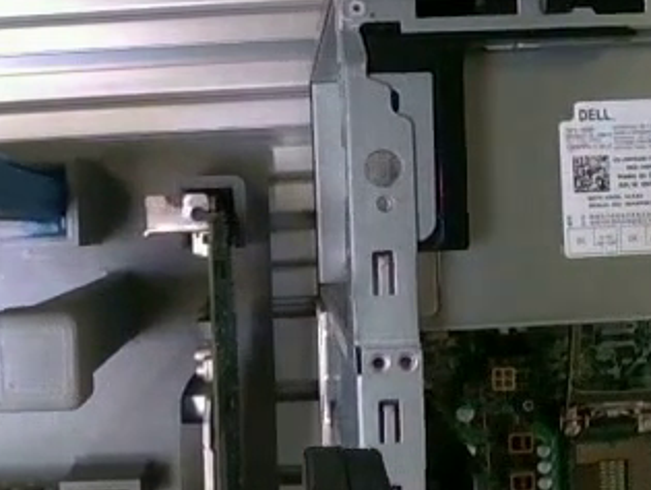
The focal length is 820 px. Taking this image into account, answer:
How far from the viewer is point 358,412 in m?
0.211

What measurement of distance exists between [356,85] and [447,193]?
36 millimetres

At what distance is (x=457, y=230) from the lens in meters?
0.213

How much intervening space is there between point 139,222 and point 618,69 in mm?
221

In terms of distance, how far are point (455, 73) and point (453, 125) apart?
1.3 centimetres

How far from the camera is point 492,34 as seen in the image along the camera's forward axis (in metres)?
0.216

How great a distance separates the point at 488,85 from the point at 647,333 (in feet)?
0.660

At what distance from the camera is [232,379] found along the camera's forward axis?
33.7 cm

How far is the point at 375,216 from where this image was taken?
0.684ft

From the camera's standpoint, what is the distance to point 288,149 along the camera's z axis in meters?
0.377

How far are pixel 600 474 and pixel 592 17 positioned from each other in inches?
9.28

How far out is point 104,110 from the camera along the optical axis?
0.372m

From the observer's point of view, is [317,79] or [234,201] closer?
[234,201]

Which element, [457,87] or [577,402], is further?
[577,402]

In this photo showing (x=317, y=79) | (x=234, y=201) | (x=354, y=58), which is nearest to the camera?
(x=354, y=58)

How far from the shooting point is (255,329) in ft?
1.239

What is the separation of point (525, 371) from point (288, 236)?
0.403 feet

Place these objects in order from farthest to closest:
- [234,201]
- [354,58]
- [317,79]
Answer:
[317,79] > [234,201] > [354,58]

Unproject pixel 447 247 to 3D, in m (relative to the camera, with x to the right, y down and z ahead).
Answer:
(0.031, 0.000, 0.214)

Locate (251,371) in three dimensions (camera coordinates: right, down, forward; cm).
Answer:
(-3.5, 5.8, 37.8)

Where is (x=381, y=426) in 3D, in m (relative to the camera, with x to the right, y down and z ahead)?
(0.014, 0.046, 0.211)

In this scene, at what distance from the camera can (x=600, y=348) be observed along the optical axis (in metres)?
0.375

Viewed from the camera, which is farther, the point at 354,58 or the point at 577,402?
the point at 577,402
